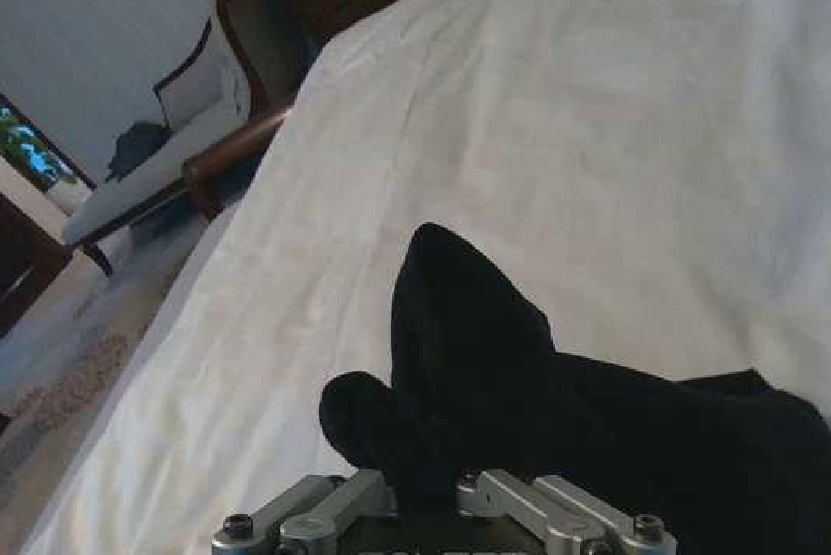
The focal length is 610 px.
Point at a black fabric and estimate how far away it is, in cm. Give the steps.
Location: (136, 146)
Opposite edges: (108, 168), (159, 125)
Apparent size = sqrt((159 - 108)^2 + (168 - 125)^2) = 67 px
Real size ≈ 40.4 cm
Distance = focal length * real size / apparent size = 610 * 40.4 / 67 = 367.8 cm
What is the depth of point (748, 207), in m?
0.39
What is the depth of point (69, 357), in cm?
318.2
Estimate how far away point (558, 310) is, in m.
0.42
